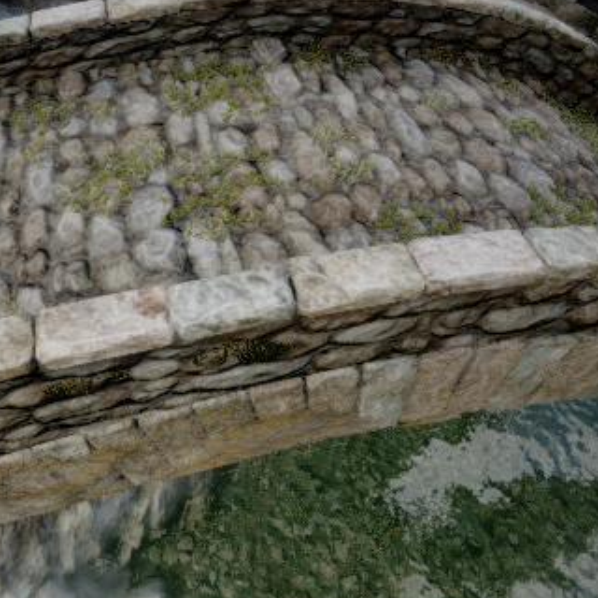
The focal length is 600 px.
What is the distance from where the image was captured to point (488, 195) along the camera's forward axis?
5.18 m

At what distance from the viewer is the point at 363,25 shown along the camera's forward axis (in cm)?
618

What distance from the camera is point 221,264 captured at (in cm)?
430

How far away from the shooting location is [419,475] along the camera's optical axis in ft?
28.2

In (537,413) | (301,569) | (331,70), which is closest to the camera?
(331,70)

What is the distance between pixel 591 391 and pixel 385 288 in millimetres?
2706

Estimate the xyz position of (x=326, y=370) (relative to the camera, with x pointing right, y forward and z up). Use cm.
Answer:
(15, 405, -43)

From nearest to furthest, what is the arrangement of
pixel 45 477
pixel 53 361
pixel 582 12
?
pixel 53 361
pixel 45 477
pixel 582 12

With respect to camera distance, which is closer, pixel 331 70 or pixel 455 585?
pixel 331 70

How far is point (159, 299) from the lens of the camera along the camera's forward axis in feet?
10.9

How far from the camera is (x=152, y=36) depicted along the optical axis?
221 inches

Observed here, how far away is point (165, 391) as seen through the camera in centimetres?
377

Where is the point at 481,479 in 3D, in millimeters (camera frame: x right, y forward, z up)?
(2345, 8900, -2293)

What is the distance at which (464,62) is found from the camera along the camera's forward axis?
6.88 meters

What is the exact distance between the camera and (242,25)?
578cm

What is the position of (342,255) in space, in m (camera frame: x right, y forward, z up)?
(0.23, 3.52, 0.28)

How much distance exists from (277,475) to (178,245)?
13.9ft

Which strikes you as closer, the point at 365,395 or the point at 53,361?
the point at 53,361

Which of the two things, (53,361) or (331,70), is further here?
(331,70)

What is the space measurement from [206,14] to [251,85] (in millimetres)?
875

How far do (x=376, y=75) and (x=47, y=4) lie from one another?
889 cm

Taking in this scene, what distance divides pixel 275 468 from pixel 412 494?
1.82 meters

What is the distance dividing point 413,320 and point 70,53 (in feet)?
14.1
